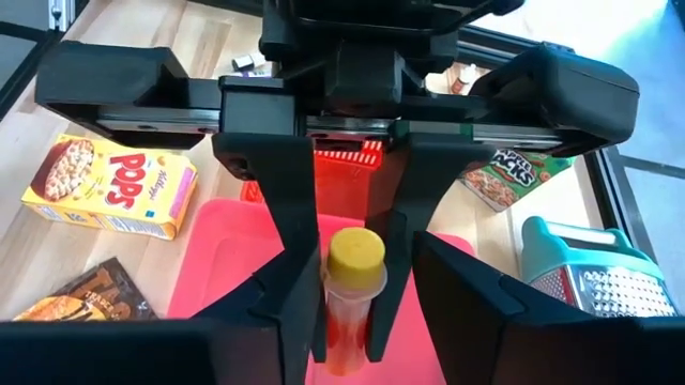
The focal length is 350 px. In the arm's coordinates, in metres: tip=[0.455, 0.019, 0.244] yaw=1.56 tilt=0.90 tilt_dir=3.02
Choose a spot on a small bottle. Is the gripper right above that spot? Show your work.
Small bottle: pixel (350, 294)
Spot straight below the gripper: (374, 249)
Offset right in the picture: about -0.009 m
Offset up in the picture: about -0.016 m
Picture right, in the arm's axes = (cos(yaw), sin(yaw)) = (cos(1.56), sin(1.56)) = (0.011, 1.000)
Picture up, in the arm's axes = (-sin(yaw), cos(yaw)) = (-1.000, 0.011)
Move = offset right * picture right + offset up * picture up = -0.009 * (0.011, 1.000) + (-0.016) * (-1.000, 0.011) = (0.016, -0.009) m
Goal = tip + move = (0.455, 0.019) + (0.016, -0.009) = (0.471, 0.010) m
Distance to move = sqrt(0.016^2 + (-0.009)^2) = 0.018 m
Lined up (within 0.02 m)? 0.018 < 0.02, so yes
